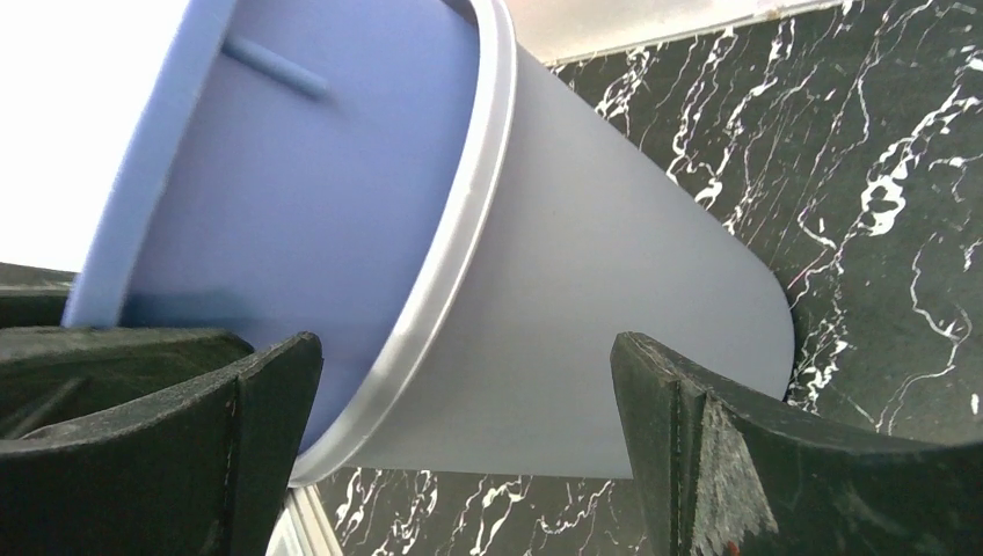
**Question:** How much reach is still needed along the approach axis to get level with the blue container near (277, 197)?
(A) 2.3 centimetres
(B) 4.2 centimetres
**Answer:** A

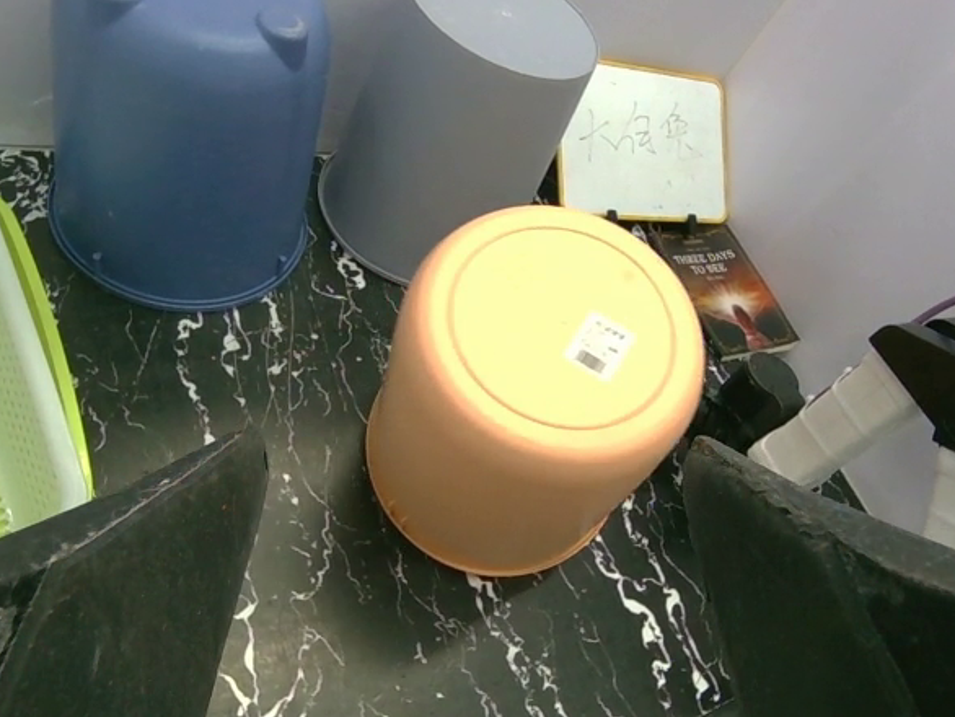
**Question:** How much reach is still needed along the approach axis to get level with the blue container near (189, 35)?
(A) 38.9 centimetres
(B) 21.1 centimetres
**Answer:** A

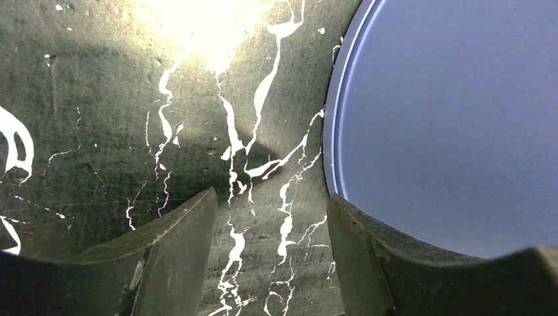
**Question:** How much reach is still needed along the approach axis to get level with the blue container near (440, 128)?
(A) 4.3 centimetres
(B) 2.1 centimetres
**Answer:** B

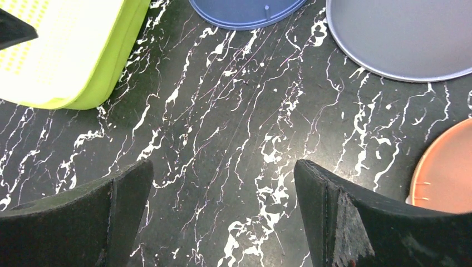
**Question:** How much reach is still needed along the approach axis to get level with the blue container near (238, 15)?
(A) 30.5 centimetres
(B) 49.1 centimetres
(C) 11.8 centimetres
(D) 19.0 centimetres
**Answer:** A

